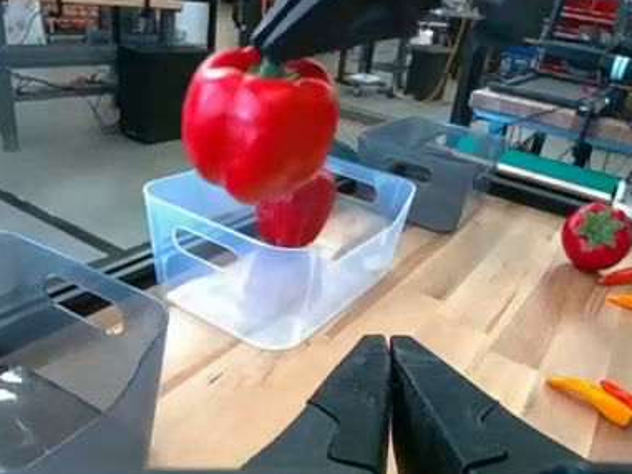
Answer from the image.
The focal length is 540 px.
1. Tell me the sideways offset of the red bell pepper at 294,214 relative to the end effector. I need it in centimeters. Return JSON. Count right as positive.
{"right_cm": -5.1}
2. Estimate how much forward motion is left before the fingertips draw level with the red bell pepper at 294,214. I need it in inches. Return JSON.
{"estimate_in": 13.0}
